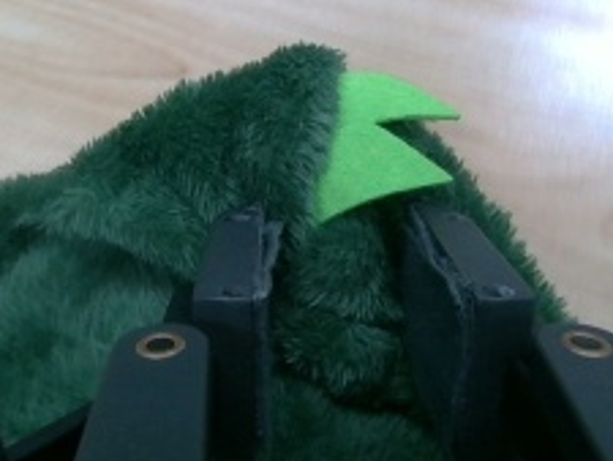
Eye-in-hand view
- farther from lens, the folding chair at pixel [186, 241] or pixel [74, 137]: not in the image
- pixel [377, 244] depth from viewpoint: 10 cm
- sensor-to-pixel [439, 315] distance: 8 cm
